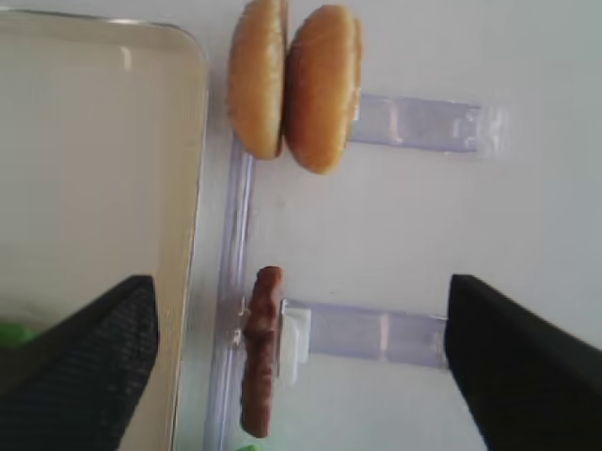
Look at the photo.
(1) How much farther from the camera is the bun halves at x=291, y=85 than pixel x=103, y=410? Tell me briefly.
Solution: The bun halves at x=291, y=85 sits 5.5 inches further back.
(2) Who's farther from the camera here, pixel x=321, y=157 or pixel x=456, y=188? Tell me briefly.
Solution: Pixel x=456, y=188 is the farther one.
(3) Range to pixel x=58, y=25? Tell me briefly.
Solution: Close to 12.1 inches.
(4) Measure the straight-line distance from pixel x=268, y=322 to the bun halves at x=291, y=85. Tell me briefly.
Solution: That's roughly 4.8 inches.
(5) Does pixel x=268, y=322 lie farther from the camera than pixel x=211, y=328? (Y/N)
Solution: N
